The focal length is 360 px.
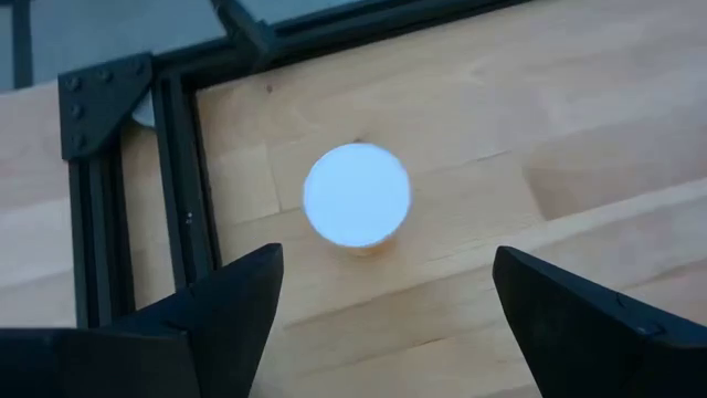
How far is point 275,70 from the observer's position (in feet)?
0.81

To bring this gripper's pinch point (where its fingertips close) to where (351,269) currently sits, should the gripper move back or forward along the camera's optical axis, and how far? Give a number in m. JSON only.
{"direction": "forward", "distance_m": 0.101}

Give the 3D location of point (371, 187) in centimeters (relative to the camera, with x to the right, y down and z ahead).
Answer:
(0.6, -0.6, 15.0)

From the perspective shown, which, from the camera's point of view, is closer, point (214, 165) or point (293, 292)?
point (293, 292)

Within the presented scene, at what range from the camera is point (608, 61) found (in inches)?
9.05

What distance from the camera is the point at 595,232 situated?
8.09 inches

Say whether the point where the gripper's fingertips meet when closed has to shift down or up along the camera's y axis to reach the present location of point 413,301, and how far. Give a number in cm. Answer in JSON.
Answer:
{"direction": "down", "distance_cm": 3.7}

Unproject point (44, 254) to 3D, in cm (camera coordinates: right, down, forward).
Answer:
(-19.7, 3.3, 22.3)

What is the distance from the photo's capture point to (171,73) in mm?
229

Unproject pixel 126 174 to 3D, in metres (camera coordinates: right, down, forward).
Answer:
(-0.151, -0.019, 0.233)

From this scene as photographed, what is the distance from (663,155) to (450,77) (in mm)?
136

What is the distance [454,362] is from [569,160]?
13.8 cm

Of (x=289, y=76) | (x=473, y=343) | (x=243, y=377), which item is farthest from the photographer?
(x=289, y=76)

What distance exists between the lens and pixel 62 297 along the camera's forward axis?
0.21 m

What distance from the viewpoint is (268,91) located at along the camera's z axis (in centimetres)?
24.2

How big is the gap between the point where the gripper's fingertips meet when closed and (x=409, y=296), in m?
0.10

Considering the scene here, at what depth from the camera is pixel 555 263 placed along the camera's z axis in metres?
0.20

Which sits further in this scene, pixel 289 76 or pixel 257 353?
pixel 289 76

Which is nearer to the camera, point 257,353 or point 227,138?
point 257,353

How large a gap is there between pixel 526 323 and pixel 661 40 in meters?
0.25

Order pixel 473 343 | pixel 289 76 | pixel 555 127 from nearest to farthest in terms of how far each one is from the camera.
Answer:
pixel 473 343, pixel 555 127, pixel 289 76

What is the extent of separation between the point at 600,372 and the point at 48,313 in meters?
0.28

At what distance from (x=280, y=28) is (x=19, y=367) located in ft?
0.78

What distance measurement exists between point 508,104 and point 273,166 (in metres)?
0.16

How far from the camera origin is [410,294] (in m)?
0.20

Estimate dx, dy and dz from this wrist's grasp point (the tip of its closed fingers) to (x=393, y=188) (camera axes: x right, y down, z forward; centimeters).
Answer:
(0.5, -2.5, 4.0)

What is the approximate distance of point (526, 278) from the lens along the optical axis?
0.09 m
